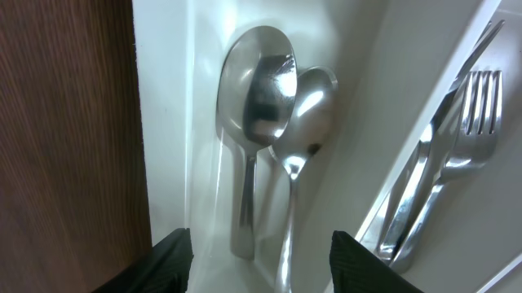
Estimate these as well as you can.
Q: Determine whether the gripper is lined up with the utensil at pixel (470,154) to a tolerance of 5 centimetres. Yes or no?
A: No.
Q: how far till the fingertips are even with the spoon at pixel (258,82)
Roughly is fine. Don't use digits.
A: Seven centimetres.
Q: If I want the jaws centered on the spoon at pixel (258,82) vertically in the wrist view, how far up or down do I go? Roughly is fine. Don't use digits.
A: Up four centimetres.
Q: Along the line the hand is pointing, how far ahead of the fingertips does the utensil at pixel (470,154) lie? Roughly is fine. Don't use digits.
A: Seven centimetres.
